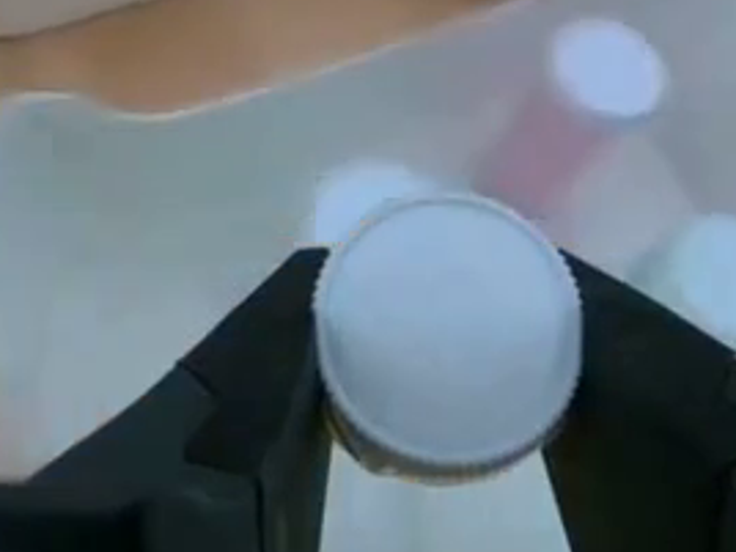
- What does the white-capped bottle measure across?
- About 25 mm.
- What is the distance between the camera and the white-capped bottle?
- About 81 mm.
